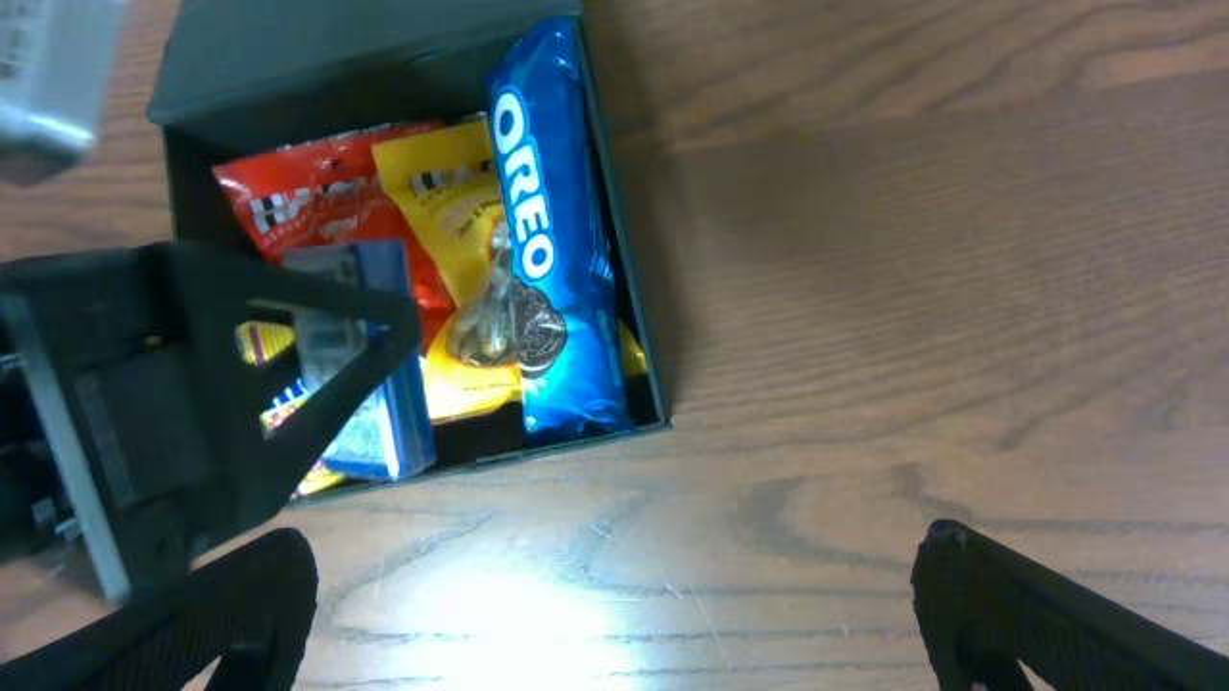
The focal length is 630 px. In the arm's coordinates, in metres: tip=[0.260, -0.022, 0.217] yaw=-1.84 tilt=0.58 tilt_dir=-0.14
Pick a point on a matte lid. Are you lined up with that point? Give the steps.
Matte lid: at (250, 47)
Where the gripper would land: (646, 475)
Error right in the picture ≈ -0.177 m
Error up in the picture ≈ 0.193 m
Picture right, in the arm's axes = (cos(yaw), sin(yaw)) = (cos(-1.84), sin(-1.84)) = (-0.266, -0.964)
Picture up, in the arm's axes = (-sin(yaw), cos(yaw)) = (0.964, -0.266)
Move = error right × picture right + error up × picture up = -0.177 × (-0.266, -0.964) + 0.193 × (0.964, -0.266) = (0.233, 0.119) m
Goal = tip + move = (0.260, -0.022) + (0.233, 0.119) = (0.493, 0.097) m
Length of the move = √(0.233² + 0.119²) = 0.262 m
Lined up (within 0.02 m)? 0.262 ≥ 0.02, so no
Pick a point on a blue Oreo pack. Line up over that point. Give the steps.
Blue Oreo pack: at (540, 127)
Where the gripper would land: (646, 475)
Error right in the picture ≈ -0.041 m
Error up in the picture ≈ 0.144 m
Picture right, in the arm's axes = (cos(yaw), sin(yaw)) = (cos(-1.84), sin(-1.84)) = (-0.266, -0.964)
Picture up, in the arm's axes = (-sin(yaw), cos(yaw)) = (0.964, -0.266)
Move = error right × picture right + error up × picture up = -0.041 × (-0.266, -0.964) + 0.144 × (0.964, -0.266) = (0.150, 0.001) m
Goal = tip + move = (0.260, -0.022) + (0.150, 0.001) = (0.410, -0.021) m
Length of the move = √(0.150² + 0.001²) = 0.150 m
Lined up already (within 0.02 m)? 0.150 ≥ 0.02, so no
